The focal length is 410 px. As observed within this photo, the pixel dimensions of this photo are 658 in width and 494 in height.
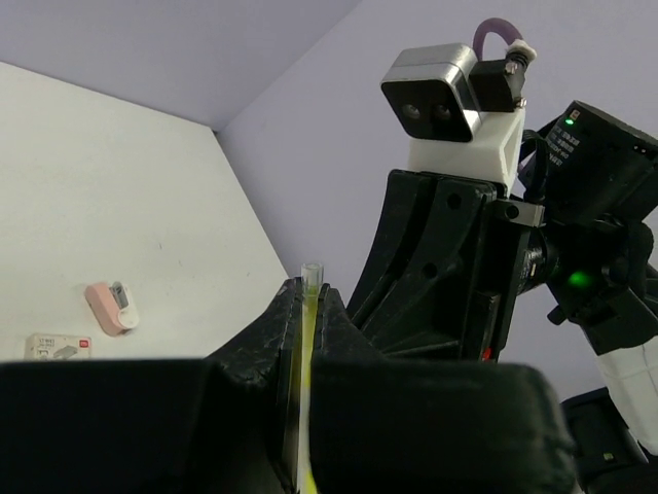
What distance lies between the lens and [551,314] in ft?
0.950

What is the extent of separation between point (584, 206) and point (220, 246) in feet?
1.939

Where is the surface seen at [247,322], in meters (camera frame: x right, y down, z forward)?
(-0.134, 0.117, 0.660)

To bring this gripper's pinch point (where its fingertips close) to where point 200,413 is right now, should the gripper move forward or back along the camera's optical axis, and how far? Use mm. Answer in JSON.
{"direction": "back", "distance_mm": 111}

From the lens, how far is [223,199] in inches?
31.43

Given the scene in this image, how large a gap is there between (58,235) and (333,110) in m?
0.556

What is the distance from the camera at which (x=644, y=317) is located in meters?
0.246

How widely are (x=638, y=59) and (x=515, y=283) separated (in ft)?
2.133

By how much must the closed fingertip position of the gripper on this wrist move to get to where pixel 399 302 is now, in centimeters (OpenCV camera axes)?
(3.7, 0.6, 2.9)

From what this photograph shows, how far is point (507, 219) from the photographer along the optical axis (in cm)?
18.1

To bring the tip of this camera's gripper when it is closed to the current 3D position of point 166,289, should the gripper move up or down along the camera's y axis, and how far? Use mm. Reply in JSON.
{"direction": "down", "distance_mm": 37}

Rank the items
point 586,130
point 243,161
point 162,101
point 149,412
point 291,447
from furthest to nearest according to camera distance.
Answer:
point 243,161
point 162,101
point 586,130
point 291,447
point 149,412

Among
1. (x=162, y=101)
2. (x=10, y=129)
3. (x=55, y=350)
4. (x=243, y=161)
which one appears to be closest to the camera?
(x=55, y=350)

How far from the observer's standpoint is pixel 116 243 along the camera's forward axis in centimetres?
53.1

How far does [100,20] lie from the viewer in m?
0.561

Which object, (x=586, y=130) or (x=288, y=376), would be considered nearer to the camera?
(x=288, y=376)

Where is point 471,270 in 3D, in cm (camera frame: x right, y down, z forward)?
(6.6, 0.9, 18.6)

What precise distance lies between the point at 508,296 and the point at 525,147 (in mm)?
89

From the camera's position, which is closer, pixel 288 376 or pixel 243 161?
pixel 288 376

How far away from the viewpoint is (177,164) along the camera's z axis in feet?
2.411

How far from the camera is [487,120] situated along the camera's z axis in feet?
0.621

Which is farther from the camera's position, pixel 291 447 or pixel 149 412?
pixel 291 447

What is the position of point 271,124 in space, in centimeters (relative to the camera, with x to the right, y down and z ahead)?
(-12.6, -27.9, 89.0)

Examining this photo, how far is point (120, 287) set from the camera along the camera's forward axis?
474mm

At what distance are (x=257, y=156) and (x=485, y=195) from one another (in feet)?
2.598

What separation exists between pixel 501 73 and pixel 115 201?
1.798 ft

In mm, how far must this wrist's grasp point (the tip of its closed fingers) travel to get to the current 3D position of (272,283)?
640
